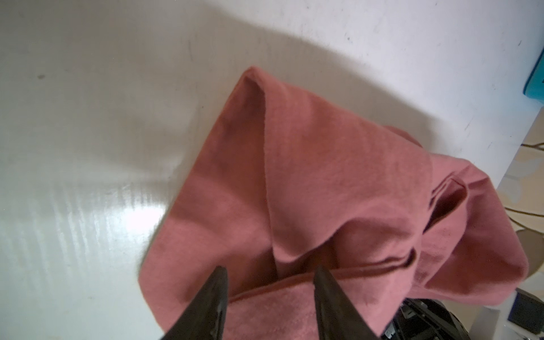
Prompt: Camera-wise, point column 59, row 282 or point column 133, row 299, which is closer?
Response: point column 59, row 282

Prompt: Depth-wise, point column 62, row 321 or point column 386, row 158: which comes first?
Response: point column 386, row 158

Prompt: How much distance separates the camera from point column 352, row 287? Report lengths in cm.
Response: 9.4

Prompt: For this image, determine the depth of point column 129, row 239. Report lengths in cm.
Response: 11.2

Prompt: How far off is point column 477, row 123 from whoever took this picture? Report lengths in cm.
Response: 26.2

